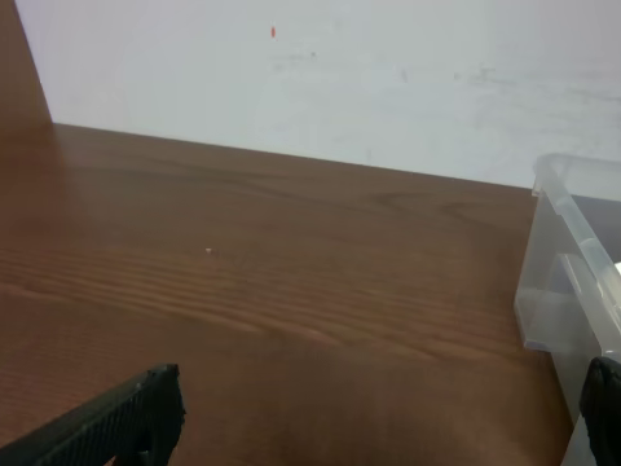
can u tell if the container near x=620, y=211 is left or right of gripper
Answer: right
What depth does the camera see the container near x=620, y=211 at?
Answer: 0.36 m
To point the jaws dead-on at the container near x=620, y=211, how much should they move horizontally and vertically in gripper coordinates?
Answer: right 0.21 m and down 0.07 m
